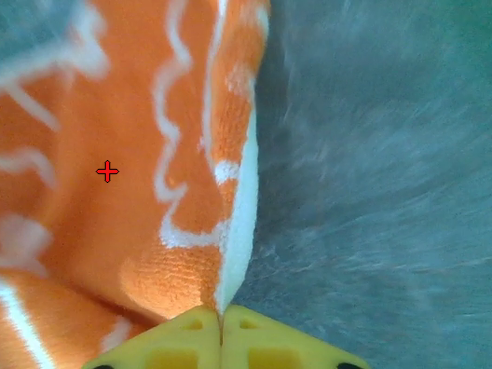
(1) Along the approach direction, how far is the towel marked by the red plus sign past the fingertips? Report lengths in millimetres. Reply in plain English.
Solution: The fingertips would draw even with the towel marked by the red plus sign after a forward move of 102mm.
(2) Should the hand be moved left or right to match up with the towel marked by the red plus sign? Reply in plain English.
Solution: In this image, the towel marked by the red plus sign sits on the gripper's left.
